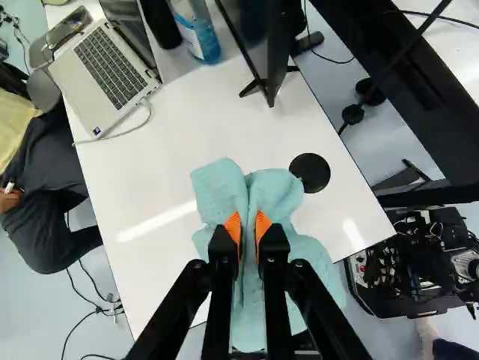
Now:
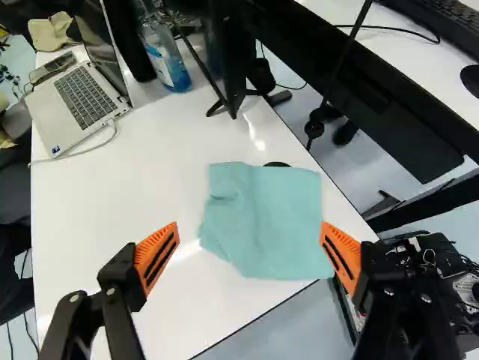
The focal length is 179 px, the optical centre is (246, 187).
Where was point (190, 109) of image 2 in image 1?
[222, 88]
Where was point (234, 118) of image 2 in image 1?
[271, 106]
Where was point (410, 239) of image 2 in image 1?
[422, 212]
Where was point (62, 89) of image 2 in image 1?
[85, 58]
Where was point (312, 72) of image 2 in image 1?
[360, 44]
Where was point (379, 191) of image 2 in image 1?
[402, 160]
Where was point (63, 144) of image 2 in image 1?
[102, 125]
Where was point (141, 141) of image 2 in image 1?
[177, 124]
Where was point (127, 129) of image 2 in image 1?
[161, 109]
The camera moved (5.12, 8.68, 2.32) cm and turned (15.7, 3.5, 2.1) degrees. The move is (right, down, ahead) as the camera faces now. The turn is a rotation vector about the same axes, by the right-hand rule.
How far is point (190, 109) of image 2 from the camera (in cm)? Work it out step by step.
Match in image 1: (222, 88)
Lens distortion: small
With the camera's turn undone = (222, 88) rotated by (-15.7, -3.5, -2.1) degrees = (211, 145)
Parallax in y = 145 - 109 = 36 px
Pixels from centre = 145 - 187 = -42 px
Depth = (focal length × move down - pixels from centre × move ahead) / parallax = (179 × 8.68 - (-42) × 2.32) / 36 = (1553.72 - (-97.44)) / 36 = 1651.16 / 36 = 45.9 cm
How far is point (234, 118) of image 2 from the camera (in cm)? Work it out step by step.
Match in image 1: (271, 106)
Lens distortion: small
With the camera's turn undone = (271, 106) rotated by (-15.7, -3.5, -2.1) degrees = (256, 159)
Parallax in y = 159 - 118 = 41 px
Pixels from centre = 159 - 187 = -28 px
Depth = (focal length × move down - pixels from centre × move ahead) / parallax = (179 × 8.68 - (-28) × 2.32) / 41 = (1553.72 - (-64.96)) / 41 = 1618.68 / 41 = 39.5 cm
